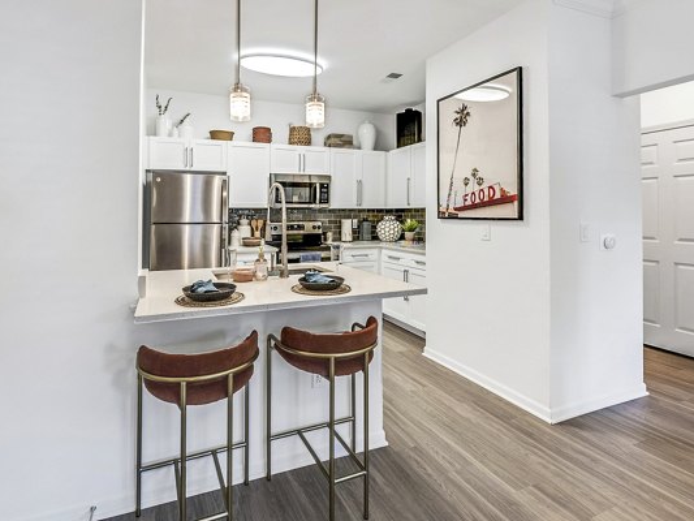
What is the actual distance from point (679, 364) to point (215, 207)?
4.27 meters

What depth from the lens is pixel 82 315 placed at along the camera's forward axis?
66.2 inches

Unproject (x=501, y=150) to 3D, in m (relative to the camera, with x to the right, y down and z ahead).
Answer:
(1.05, -0.74, 2.87)

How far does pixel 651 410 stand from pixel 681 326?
4.59 feet

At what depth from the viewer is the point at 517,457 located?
222 cm

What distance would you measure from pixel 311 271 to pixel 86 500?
144 cm

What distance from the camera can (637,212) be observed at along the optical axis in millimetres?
2913

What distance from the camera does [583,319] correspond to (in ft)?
9.02

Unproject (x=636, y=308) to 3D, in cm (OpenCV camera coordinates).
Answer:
(200, 33, 296)

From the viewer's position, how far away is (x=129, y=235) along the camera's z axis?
1.72 m

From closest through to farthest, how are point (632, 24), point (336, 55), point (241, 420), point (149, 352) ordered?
point (149, 352) → point (241, 420) → point (632, 24) → point (336, 55)

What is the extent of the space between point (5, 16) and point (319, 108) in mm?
1409

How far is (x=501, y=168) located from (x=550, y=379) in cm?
140

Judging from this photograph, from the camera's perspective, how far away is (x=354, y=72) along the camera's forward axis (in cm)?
399

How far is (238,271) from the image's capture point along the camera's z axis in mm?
2237

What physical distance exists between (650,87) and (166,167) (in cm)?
411

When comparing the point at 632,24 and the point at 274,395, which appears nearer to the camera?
the point at 274,395

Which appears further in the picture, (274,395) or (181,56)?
(181,56)

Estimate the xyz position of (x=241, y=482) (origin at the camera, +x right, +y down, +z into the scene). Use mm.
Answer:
(-503, 1056, 1987)

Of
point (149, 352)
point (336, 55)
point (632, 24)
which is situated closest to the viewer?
point (149, 352)

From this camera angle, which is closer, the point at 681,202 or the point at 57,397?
the point at 57,397

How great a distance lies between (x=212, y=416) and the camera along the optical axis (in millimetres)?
1946

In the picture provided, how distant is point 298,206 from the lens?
194 inches
